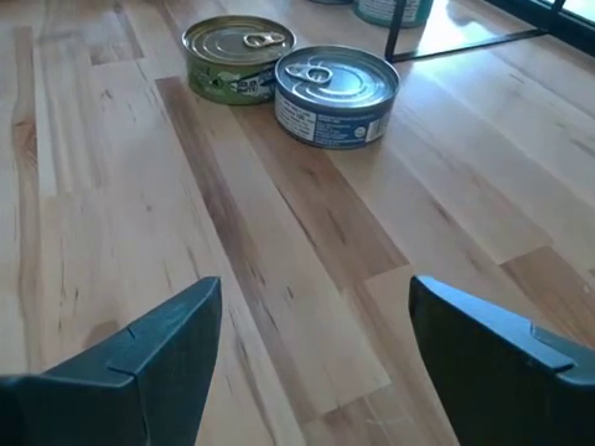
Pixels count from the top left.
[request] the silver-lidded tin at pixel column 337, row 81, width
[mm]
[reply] about 78 millimetres
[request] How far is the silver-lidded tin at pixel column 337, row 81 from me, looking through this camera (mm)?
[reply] about 275 millimetres
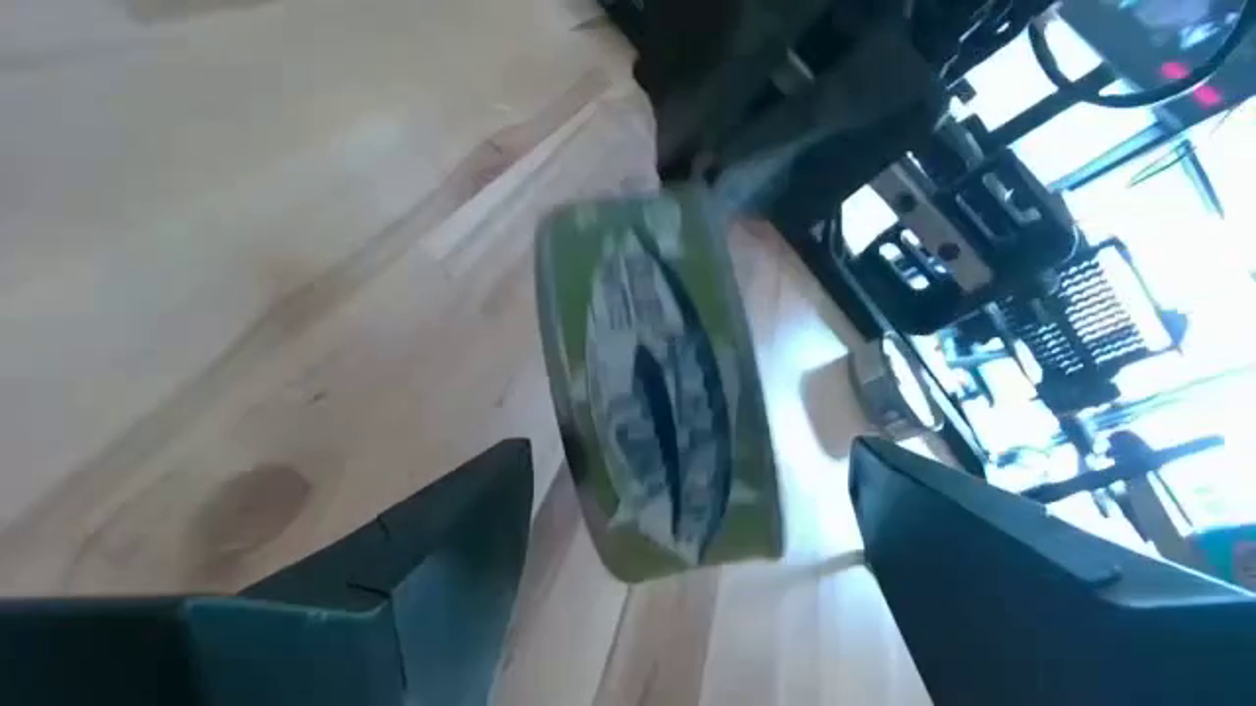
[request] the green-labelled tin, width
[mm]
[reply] about 35 millimetres
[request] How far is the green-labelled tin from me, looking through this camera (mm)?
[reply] about 111 millimetres
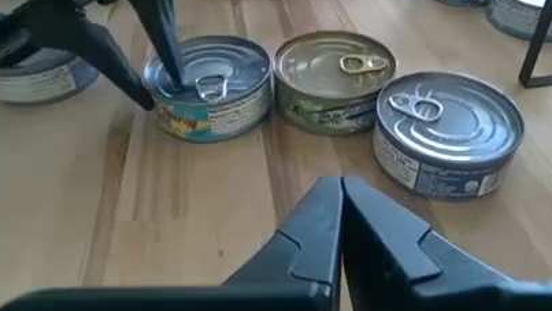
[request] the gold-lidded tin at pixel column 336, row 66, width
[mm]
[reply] about 72 millimetres
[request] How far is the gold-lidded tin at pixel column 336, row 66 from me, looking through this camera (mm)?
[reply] about 306 millimetres
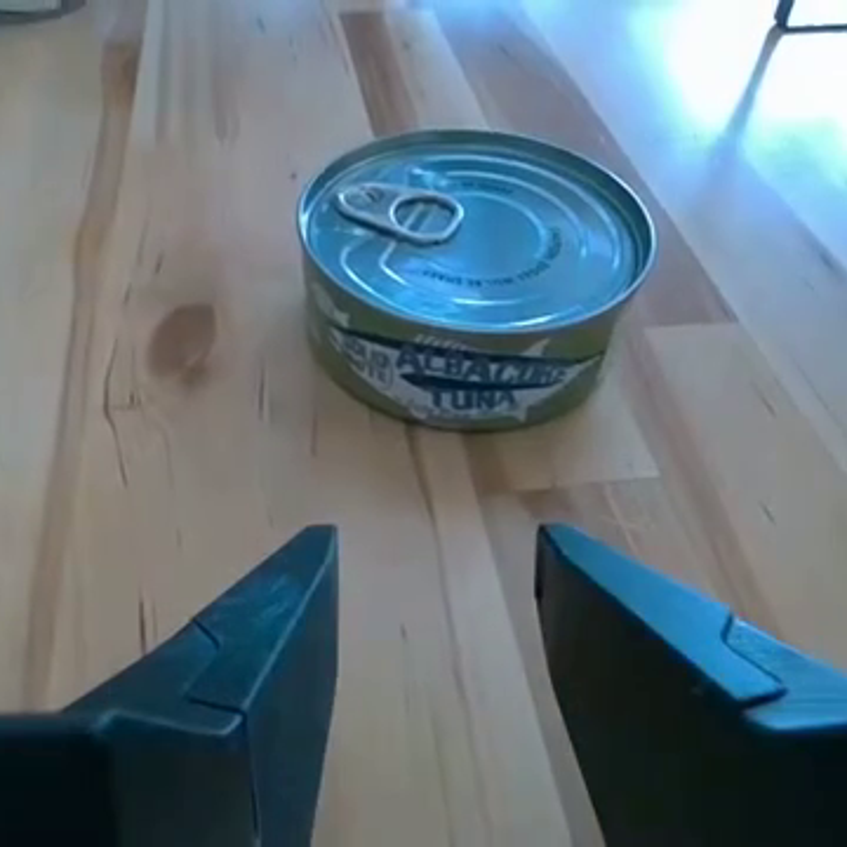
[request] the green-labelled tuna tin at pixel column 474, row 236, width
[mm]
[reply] about 77 millimetres
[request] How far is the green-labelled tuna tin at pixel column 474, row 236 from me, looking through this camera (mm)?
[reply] about 187 millimetres
